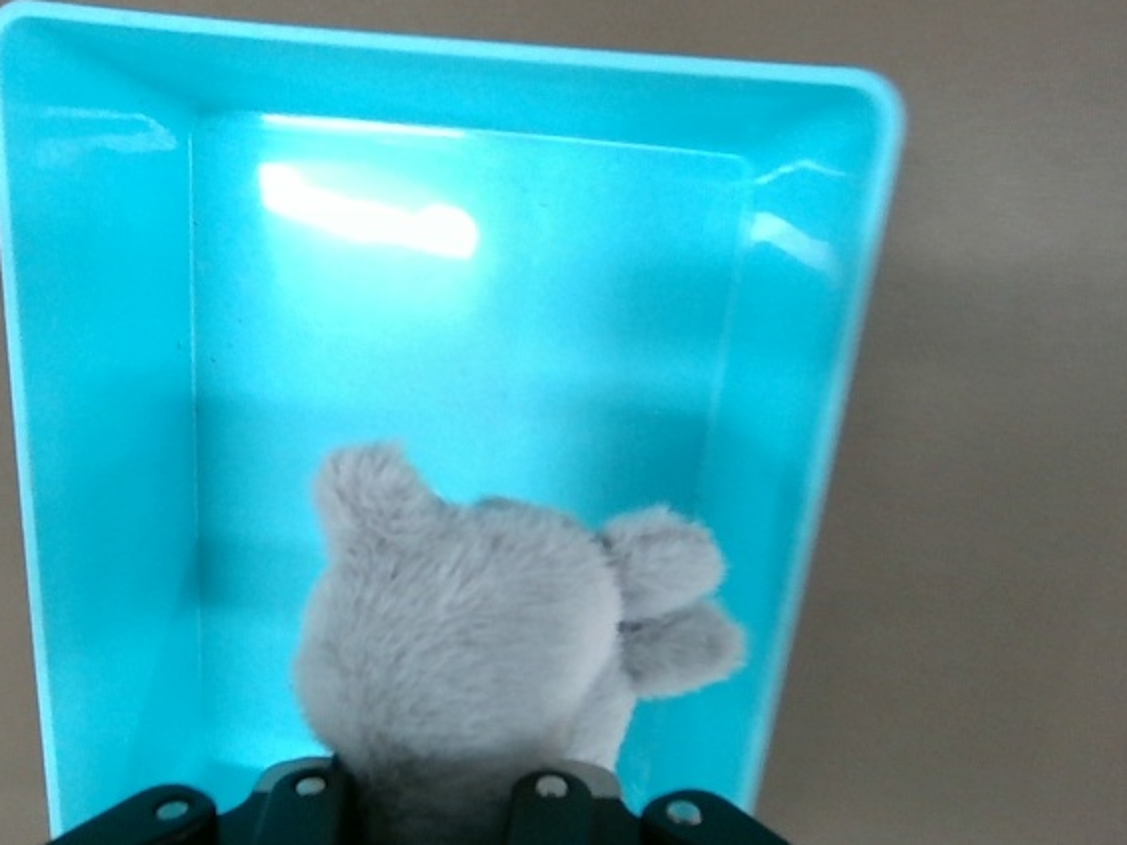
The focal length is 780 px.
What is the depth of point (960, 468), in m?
0.318
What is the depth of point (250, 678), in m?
0.366
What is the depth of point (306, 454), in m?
0.333
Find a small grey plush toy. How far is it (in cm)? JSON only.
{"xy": [484, 640], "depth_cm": 12.1}
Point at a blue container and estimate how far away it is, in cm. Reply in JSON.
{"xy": [564, 270], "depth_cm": 30.6}
